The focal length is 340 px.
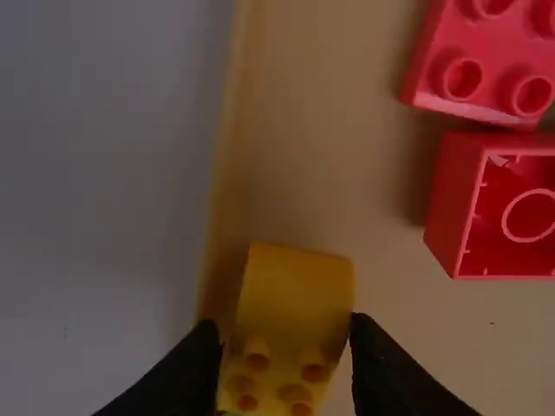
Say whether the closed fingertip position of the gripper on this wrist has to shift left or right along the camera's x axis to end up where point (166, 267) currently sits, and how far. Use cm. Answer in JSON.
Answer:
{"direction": "left", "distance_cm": 4.1}

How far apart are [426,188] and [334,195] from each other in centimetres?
2.7

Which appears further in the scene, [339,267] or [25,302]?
[25,302]

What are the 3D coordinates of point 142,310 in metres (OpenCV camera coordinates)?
(-0.052, 0.037, 0.124)

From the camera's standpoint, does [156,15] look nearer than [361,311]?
Yes

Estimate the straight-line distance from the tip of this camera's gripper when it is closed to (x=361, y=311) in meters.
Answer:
0.04

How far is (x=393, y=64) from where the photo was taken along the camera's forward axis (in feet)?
0.28

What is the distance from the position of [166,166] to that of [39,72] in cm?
4.1

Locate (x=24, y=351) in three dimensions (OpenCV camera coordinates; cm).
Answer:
(-10.4, 5.6, 13.4)

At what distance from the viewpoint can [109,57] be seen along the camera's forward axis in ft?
0.29

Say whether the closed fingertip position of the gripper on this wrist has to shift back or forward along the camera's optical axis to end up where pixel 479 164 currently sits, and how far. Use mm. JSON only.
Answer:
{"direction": "back", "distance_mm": 22}

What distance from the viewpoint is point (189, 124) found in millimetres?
95

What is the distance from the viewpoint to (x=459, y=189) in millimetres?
81

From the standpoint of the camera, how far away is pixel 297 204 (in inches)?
4.02

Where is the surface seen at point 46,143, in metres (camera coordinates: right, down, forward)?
(-0.071, -0.020, 0.099)

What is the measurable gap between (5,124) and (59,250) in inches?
1.66

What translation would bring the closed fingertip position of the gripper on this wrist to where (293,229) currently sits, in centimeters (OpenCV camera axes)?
(0.2, -2.9, 1.0)

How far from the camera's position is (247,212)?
4.05 inches

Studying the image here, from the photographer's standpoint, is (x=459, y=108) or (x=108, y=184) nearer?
(x=459, y=108)

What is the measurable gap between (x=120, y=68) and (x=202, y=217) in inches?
1.85

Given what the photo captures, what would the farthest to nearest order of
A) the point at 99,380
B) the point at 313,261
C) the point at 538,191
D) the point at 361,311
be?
the point at 99,380
the point at 361,311
the point at 313,261
the point at 538,191

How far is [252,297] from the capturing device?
88mm

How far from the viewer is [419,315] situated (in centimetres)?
11.9

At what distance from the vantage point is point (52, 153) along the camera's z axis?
0.329 ft

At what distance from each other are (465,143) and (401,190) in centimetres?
2.4

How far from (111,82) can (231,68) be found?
3.5 centimetres

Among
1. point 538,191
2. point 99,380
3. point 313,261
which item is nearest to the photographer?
point 538,191
